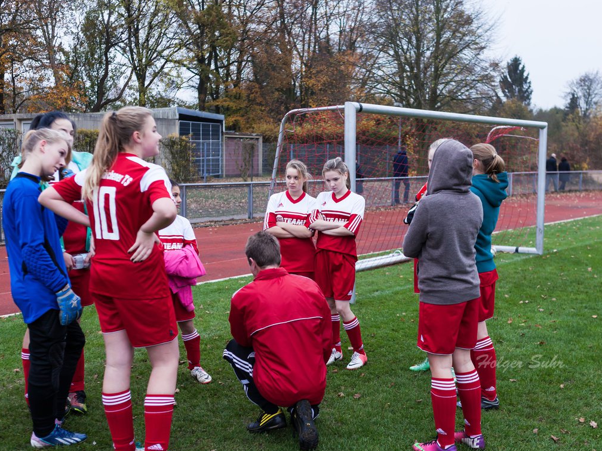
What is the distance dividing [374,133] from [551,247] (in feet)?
13.7

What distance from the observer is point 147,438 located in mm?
3184

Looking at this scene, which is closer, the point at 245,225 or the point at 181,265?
the point at 181,265

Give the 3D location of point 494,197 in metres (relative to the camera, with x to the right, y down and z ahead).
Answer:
(1.32, -0.19, 3.96)

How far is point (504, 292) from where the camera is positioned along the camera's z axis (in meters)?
7.64

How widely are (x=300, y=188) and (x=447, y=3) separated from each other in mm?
23553

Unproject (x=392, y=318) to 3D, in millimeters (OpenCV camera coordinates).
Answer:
(1021, 1041, 6533)

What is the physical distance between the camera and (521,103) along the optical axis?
3591 cm

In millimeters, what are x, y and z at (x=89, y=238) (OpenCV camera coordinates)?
(-1393, 86, 3959)

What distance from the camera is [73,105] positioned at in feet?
106

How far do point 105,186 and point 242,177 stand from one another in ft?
69.6

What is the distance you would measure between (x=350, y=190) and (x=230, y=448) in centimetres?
240

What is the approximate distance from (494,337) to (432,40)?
21.9 meters

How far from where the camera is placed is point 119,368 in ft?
10.5

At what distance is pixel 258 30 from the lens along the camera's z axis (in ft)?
109

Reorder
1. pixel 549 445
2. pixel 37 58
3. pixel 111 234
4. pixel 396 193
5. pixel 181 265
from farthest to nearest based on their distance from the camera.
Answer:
1. pixel 37 58
2. pixel 396 193
3. pixel 181 265
4. pixel 549 445
5. pixel 111 234

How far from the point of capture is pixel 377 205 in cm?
1382

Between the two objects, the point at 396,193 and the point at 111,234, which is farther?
the point at 396,193

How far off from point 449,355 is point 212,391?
6.43ft

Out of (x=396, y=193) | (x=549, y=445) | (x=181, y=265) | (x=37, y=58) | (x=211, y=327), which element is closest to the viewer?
(x=549, y=445)

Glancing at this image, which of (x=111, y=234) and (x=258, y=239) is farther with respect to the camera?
(x=258, y=239)

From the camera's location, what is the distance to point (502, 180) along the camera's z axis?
4059mm

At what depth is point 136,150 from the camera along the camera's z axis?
10.1 ft
